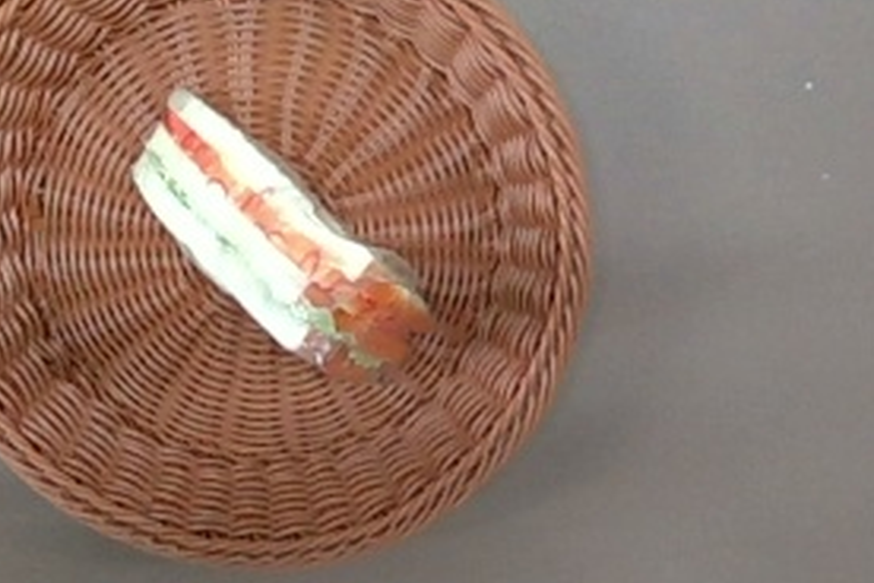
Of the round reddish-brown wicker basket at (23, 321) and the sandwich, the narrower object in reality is the sandwich.
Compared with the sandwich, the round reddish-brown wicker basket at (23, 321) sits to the left in the photo.
